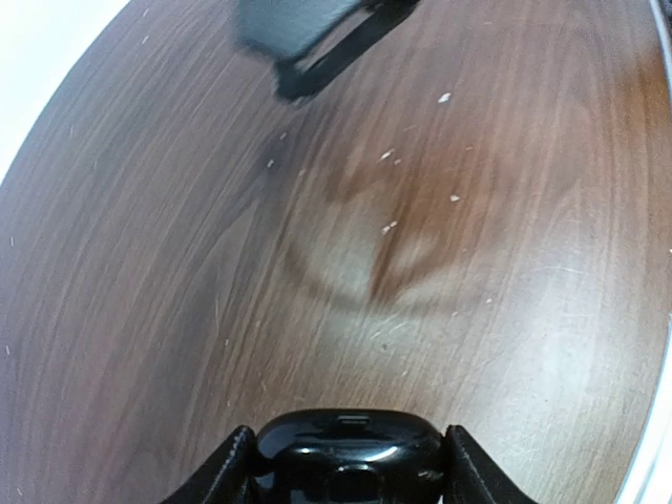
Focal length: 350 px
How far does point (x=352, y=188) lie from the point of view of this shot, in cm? 20.7
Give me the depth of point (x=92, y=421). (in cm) 19.8
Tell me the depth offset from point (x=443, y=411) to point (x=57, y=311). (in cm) 6.7
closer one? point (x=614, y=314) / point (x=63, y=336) point (x=614, y=314)
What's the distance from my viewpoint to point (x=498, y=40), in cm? 22.2
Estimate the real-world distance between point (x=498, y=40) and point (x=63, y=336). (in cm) 42.2
